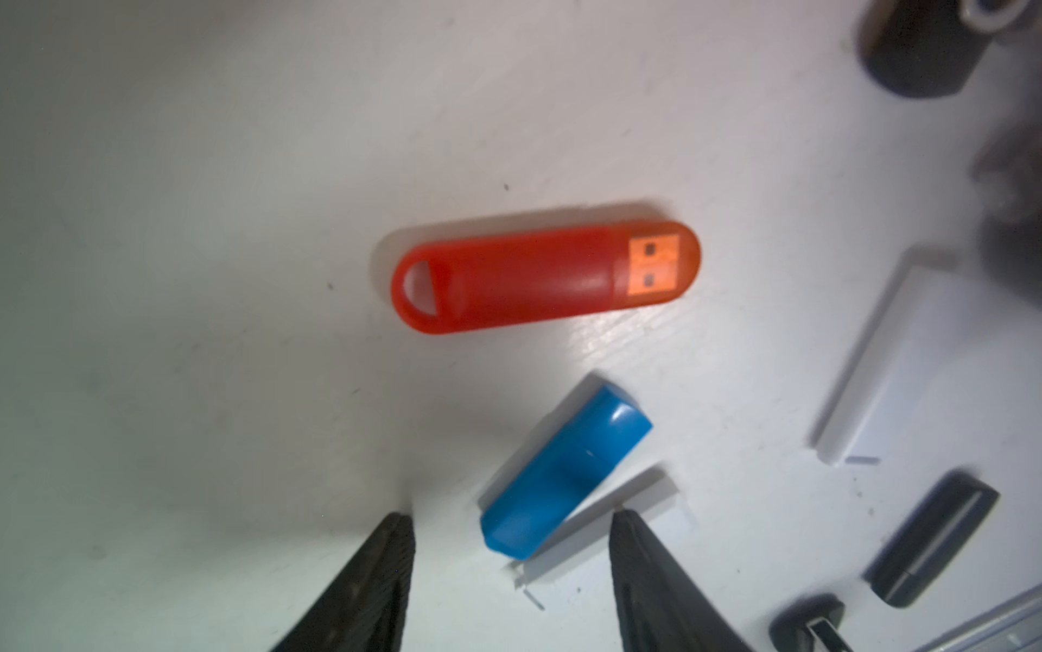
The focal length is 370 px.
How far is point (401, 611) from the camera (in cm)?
8.6
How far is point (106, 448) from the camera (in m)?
0.081
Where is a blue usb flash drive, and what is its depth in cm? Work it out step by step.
Location: (602, 433)
Edge pixels: (493, 549), (629, 403)
Apparent size = sqrt((629 - 493)^2 + (549 - 403)^2) = 200 px
Actual size: about 5.3 cm
Distance = focal length * actual size / apparent size = 370 * 5.3 / 200 = 9.8 cm
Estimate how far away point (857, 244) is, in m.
0.086
